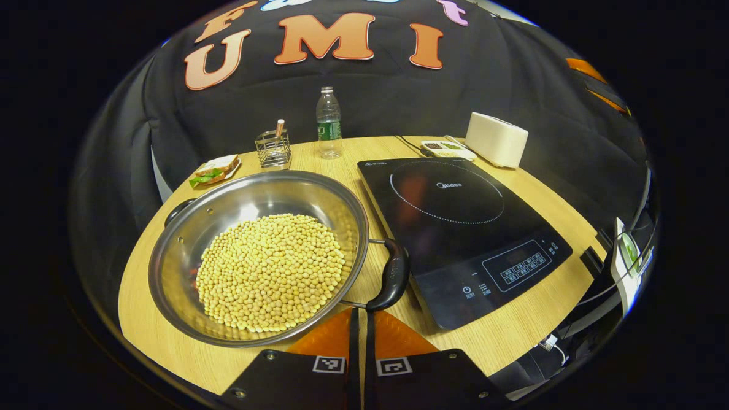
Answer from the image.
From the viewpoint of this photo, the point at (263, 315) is 14.6 centimetres away.
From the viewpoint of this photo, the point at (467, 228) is 21.4 centimetres away.
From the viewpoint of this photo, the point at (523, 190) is 38.2 centimetres away.
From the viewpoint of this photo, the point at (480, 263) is 17.2 centimetres away.
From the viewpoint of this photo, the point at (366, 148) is 59.1 centimetres away.
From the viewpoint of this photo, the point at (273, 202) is 28.8 centimetres away.
